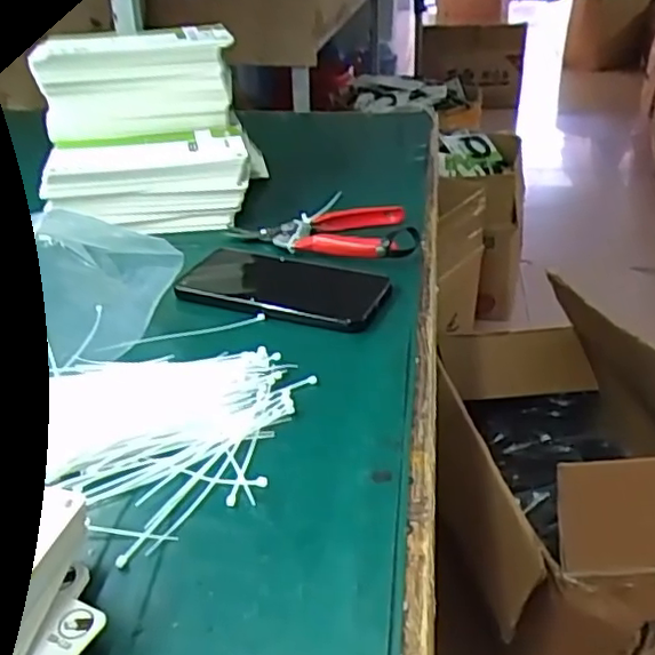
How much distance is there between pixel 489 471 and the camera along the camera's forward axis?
1.041 meters

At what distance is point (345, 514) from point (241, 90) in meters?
2.652

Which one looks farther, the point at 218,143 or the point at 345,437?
the point at 218,143

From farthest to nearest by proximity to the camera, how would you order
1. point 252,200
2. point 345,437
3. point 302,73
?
point 302,73, point 252,200, point 345,437

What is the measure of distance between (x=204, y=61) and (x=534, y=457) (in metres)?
0.941

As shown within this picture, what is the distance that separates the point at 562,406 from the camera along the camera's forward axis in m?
1.380

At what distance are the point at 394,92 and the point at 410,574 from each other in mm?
1971

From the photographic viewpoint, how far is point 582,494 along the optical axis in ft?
2.840

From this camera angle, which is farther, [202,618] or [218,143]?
[218,143]

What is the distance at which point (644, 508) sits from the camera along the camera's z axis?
0.879m

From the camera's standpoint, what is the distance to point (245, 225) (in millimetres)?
656

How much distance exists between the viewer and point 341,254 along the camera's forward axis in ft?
1.906

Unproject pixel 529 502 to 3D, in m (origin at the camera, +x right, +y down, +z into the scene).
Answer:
(0.328, 0.284, 1.134)

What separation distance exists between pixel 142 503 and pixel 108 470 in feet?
0.105

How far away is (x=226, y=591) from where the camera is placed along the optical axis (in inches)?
12.08

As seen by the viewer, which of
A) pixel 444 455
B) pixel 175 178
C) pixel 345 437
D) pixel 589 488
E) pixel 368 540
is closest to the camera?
pixel 368 540

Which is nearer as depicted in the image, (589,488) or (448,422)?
(589,488)

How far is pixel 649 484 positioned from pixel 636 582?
0.405ft

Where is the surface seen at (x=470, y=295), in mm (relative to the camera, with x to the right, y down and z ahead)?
(337, -75, 1643)

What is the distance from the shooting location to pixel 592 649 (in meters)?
0.923

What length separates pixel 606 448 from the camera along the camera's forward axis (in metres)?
1.300

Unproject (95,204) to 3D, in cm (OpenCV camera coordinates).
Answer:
(-20.6, -10.9, 61.5)
